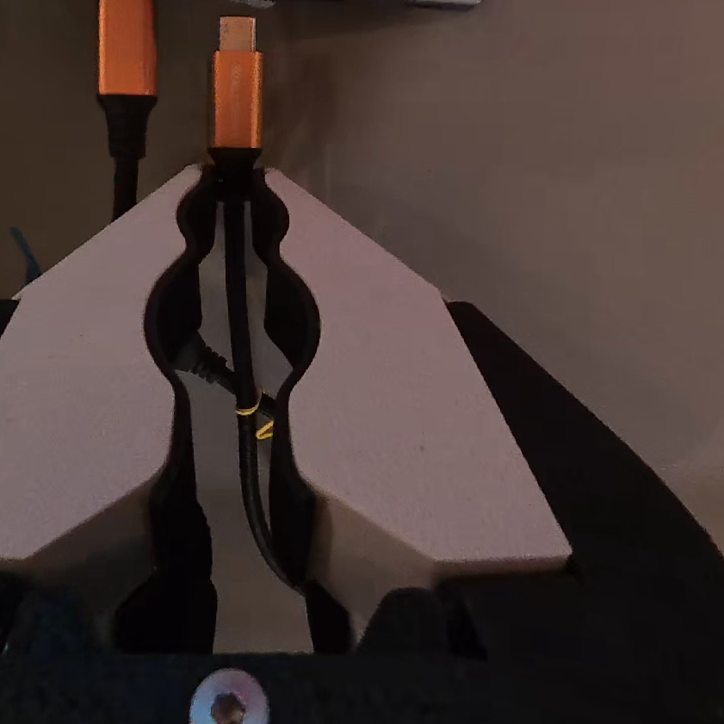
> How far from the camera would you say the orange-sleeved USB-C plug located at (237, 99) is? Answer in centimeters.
12.4 centimeters.
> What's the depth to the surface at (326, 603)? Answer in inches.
8.3 inches.
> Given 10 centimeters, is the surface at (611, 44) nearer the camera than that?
No.
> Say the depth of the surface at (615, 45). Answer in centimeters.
14.5 centimeters.
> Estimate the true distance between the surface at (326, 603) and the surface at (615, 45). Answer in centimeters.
15.9 centimeters.
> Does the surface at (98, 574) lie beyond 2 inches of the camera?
Yes.
